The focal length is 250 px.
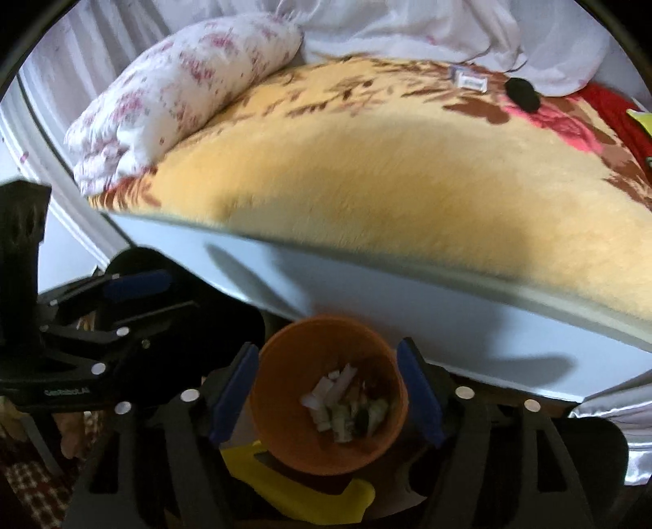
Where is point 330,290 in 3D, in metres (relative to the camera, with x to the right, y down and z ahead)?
(0.002, 0.012, 0.362)

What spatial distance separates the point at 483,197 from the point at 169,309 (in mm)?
197

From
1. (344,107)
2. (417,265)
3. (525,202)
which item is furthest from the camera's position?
(344,107)

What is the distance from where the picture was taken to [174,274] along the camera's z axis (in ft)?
1.10

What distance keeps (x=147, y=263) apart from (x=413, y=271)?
0.35m

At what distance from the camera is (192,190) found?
0.803 ft

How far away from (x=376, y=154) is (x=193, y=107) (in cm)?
40.4

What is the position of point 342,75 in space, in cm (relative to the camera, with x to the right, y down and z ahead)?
(3.1, -44.8, 40.3)

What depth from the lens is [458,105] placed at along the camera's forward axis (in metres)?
0.26

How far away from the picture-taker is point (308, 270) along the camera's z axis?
1.112 feet

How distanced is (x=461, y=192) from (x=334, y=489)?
1.607 ft

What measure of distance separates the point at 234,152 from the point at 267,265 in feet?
0.63

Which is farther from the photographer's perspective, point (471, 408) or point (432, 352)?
point (432, 352)

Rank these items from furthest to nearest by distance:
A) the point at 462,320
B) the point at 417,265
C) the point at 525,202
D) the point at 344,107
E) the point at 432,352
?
the point at 432,352 → the point at 344,107 → the point at 462,320 → the point at 417,265 → the point at 525,202

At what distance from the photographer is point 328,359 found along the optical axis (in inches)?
21.70

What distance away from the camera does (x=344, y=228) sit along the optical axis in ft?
0.59

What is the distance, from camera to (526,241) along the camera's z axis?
119mm

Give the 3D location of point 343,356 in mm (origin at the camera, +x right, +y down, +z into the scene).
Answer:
(34, 168, 550)

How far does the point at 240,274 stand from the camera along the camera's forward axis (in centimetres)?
48.8

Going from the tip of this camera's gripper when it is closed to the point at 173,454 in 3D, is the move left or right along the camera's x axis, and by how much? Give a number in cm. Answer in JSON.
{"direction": "left", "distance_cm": 4.3}

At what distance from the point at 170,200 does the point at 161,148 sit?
5.83 inches

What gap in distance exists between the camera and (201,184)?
239 millimetres

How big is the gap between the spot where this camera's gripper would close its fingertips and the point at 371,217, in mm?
93

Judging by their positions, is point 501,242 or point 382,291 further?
point 382,291

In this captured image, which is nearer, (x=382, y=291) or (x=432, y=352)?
(x=382, y=291)

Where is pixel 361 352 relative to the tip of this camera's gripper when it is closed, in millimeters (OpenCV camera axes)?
(64, 104, 358)

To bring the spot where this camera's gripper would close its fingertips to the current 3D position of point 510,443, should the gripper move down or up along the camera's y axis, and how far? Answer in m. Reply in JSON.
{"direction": "down", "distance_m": 0.019}
